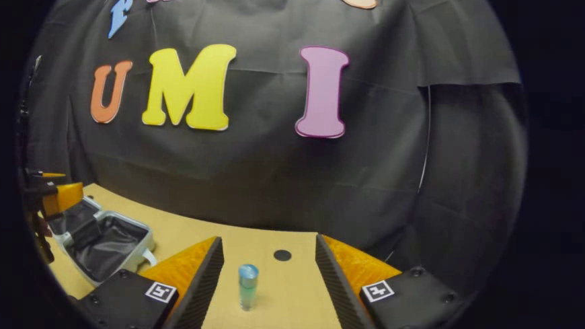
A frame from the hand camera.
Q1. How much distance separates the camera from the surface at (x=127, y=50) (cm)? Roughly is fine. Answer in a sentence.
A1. In this image, the depth of the surface at (x=127, y=50) is roughly 61 cm.

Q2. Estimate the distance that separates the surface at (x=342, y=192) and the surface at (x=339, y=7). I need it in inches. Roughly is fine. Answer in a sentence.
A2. A string stretched from the surface at (x=342, y=192) to the surface at (x=339, y=7) would measure 32 in.

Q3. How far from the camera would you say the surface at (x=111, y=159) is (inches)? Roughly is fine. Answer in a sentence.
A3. The surface at (x=111, y=159) sits 27 in from the camera.

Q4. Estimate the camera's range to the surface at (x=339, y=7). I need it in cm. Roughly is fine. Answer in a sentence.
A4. The camera is separated from the surface at (x=339, y=7) by 65 cm.

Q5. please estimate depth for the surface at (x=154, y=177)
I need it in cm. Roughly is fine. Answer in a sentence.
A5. The surface at (x=154, y=177) has a depth from the camera of 73 cm.

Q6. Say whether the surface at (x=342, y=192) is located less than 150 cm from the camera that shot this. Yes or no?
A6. yes

